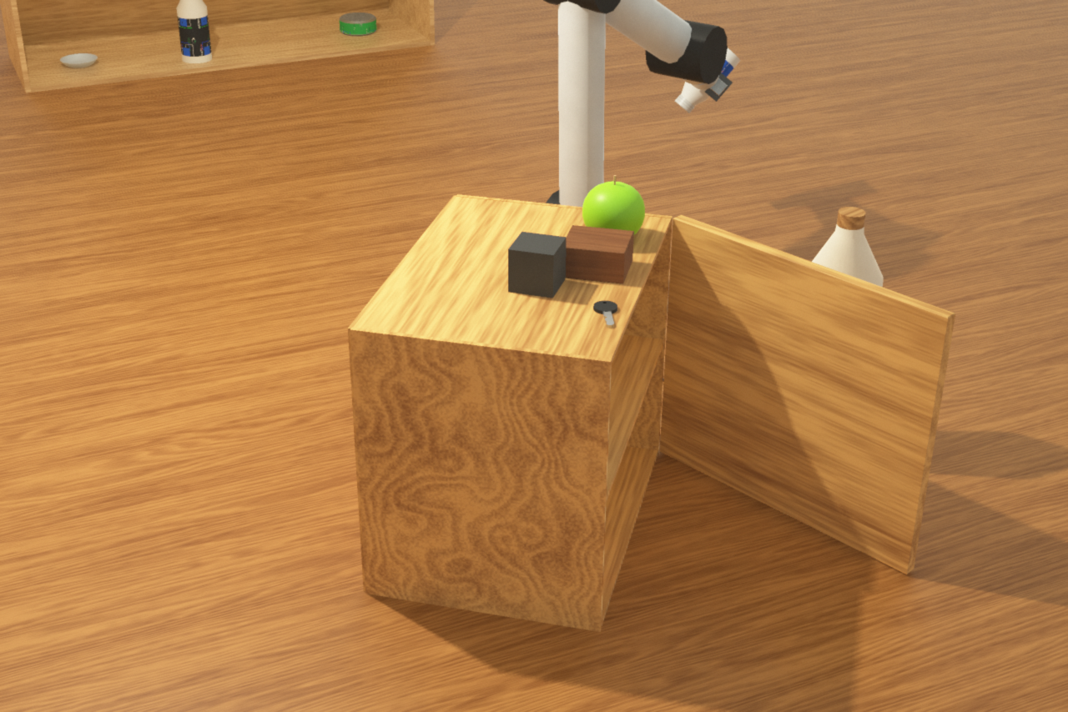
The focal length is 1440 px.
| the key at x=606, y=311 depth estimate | 1.38 metres |
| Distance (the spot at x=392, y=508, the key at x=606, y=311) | 0.29 metres |
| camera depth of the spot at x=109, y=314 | 2.06 metres |
